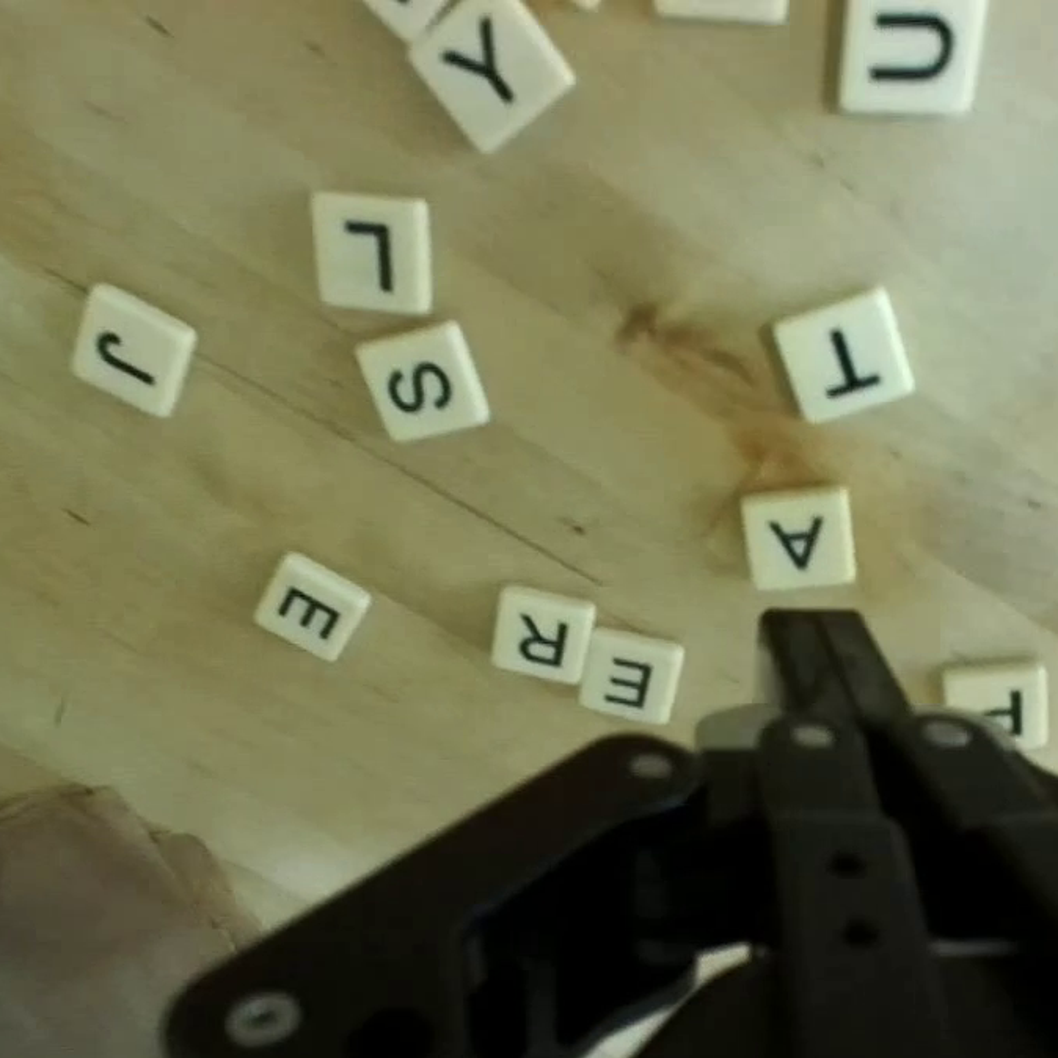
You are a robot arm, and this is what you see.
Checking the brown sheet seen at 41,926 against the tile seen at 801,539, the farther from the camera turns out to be the brown sheet.
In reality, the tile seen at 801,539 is 2 cm wide.
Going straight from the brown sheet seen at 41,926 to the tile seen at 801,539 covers 22 cm.
